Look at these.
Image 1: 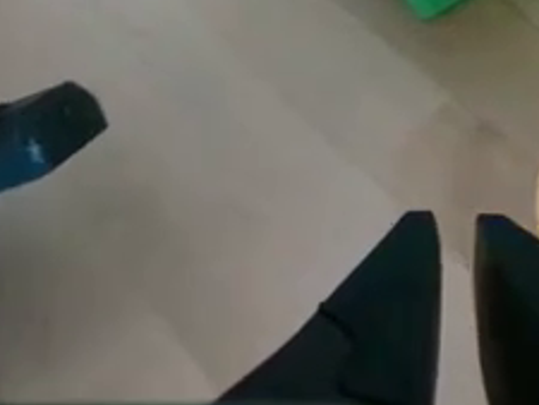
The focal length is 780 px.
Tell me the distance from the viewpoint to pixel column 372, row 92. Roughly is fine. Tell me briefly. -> It's roughly 0.32 meters from the lens.
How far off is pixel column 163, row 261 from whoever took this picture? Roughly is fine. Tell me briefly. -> Roughly 0.32 meters.
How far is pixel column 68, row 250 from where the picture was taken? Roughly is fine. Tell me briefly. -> The depth is 0.33 meters.
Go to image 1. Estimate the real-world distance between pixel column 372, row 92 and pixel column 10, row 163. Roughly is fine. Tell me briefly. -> ~0.14 meters
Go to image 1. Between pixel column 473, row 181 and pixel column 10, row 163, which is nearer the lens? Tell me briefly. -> Pixel column 10, row 163 is closest.
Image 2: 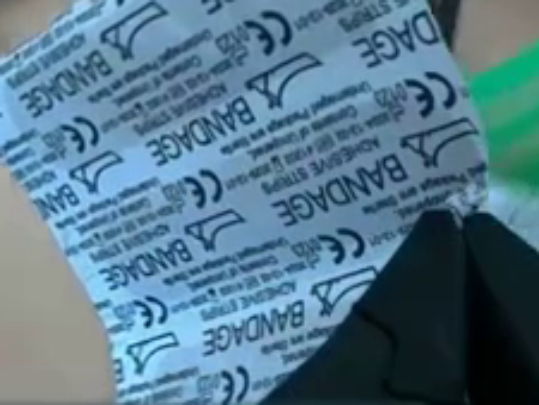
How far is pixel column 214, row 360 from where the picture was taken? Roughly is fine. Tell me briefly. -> 0.14 meters or so.
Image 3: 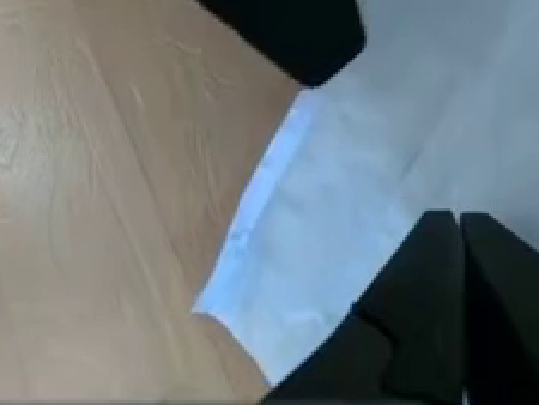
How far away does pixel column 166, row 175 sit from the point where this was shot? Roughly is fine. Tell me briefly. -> Roughly 0.16 meters.
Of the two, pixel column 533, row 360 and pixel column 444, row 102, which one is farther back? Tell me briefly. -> Farther: pixel column 444, row 102
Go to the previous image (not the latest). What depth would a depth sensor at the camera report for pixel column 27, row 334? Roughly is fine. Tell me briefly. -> Roughly 0.36 meters from the viewpoint.
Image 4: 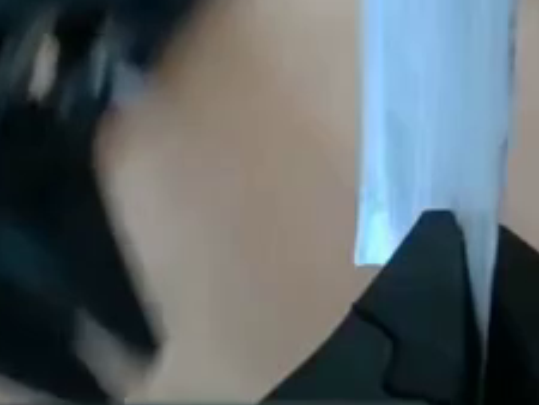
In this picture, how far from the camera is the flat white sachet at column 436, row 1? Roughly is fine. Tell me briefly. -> Depth: 0.10 meters.
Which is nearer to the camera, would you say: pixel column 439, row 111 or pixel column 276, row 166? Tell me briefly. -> Pixel column 439, row 111 is closer.
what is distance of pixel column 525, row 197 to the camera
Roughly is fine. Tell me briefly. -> It's 0.25 meters away.
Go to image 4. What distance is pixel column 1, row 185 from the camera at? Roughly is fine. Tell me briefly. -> 0.25 meters or so.
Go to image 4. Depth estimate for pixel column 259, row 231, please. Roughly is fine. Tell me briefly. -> Estimated at 0.36 meters.
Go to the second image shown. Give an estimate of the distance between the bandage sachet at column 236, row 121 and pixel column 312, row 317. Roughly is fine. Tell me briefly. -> About 0.04 meters, straight-line.
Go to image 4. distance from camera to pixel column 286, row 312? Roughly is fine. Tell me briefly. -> Approximately 0.32 meters.
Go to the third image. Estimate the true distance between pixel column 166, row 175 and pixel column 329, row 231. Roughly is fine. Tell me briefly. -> It's about 0.04 meters.
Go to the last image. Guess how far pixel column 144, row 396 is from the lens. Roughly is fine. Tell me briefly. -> About 0.38 meters from the camera.
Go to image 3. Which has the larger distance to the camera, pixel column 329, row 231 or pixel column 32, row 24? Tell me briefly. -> Pixel column 32, row 24 is more distant.
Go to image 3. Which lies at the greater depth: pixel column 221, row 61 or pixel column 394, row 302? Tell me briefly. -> Pixel column 221, row 61, by depth.
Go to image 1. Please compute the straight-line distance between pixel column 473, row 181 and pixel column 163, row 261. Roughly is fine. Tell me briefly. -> I'd say 0.12 meters.
